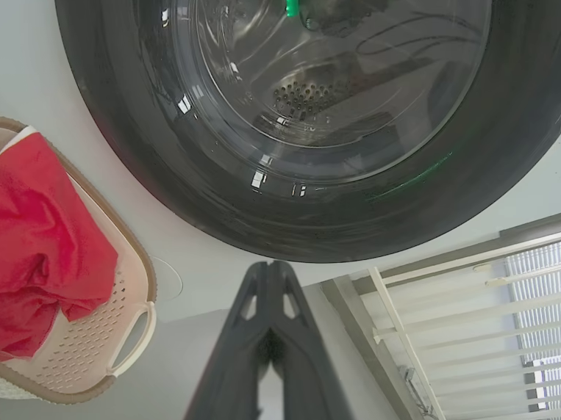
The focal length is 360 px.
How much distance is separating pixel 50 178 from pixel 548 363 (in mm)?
2423

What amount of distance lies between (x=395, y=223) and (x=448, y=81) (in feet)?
0.556

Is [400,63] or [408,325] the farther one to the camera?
[408,325]

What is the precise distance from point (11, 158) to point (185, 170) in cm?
19.5

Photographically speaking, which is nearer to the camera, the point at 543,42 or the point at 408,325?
the point at 543,42

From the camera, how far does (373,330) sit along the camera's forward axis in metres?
1.843

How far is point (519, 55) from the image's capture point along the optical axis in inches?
13.58

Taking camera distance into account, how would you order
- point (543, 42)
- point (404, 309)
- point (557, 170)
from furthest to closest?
1. point (404, 309)
2. point (557, 170)
3. point (543, 42)

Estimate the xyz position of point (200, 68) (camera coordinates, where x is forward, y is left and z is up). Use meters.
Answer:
(0.421, 0.093, 0.164)

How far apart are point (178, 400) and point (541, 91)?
72.6 centimetres

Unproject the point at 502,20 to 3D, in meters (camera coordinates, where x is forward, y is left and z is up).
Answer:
(0.343, -0.207, 0.178)

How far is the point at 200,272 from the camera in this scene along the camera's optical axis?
53.0 cm

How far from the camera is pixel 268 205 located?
47.5cm

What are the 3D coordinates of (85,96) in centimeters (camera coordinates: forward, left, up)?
(43.5, 23.8, 13.9)

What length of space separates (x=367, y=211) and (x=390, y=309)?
148.8 centimetres

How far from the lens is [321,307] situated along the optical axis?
156.8 centimetres

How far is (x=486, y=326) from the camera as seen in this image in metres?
1.824

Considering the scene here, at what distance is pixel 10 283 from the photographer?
386 millimetres

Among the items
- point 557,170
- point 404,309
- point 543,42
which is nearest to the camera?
point 543,42

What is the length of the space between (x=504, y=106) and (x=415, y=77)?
97 millimetres

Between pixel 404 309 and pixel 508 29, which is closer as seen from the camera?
pixel 508 29

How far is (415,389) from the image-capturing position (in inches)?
81.59

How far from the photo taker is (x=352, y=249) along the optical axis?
1.515 ft
